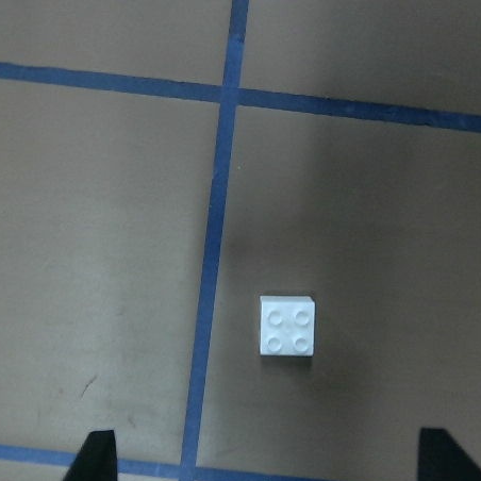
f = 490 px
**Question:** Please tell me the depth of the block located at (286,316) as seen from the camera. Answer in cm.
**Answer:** 29.7

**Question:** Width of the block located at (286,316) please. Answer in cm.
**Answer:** 3.1

